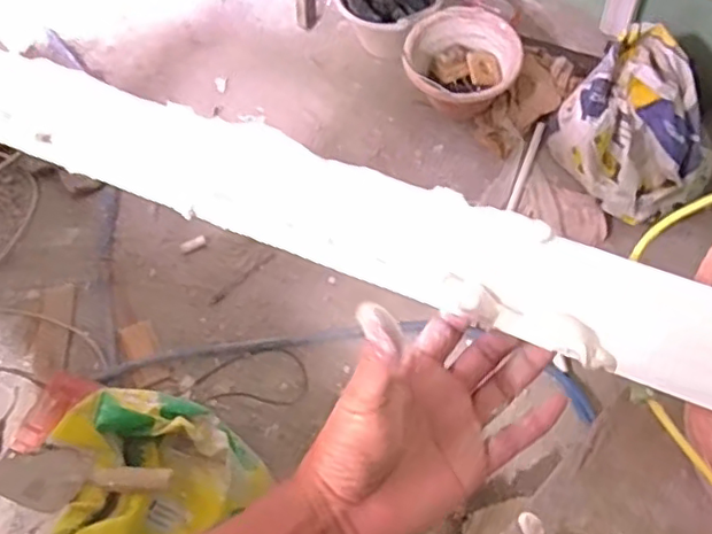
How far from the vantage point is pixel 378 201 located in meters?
0.442

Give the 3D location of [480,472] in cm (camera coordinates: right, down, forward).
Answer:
(7.5, 12.2, 40.5)

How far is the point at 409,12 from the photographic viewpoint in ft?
5.199

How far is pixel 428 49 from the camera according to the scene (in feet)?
5.115

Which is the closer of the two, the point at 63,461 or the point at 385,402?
the point at 385,402

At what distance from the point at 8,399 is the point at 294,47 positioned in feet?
3.376

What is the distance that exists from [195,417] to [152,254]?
2.065 ft

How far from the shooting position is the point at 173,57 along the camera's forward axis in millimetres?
1799

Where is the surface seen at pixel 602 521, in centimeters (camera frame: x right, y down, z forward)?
(19.6, 20.2, 53.0)

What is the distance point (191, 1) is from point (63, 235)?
0.799 m

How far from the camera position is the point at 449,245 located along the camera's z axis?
1.374ft

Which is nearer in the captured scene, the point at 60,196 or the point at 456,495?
the point at 456,495

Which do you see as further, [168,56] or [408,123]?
[168,56]

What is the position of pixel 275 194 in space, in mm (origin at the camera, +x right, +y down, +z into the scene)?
(-52, -48, 463)

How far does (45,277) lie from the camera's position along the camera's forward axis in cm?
158.9

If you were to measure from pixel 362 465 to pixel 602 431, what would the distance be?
0.273 m

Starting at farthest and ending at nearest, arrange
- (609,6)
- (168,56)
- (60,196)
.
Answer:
1. (168,56)
2. (60,196)
3. (609,6)

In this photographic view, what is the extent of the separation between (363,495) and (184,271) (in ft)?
4.262

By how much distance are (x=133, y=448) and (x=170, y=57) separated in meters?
1.088

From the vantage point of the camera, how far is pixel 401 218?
431 millimetres

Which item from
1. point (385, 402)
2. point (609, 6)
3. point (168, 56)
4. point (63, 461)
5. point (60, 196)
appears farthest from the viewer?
point (168, 56)

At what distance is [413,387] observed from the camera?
41.8 centimetres

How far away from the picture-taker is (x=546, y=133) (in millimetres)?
1547
